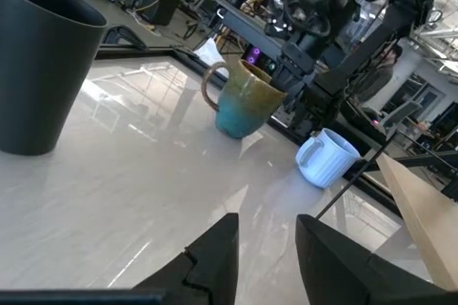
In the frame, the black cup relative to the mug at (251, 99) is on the left.
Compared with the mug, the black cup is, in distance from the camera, closer.
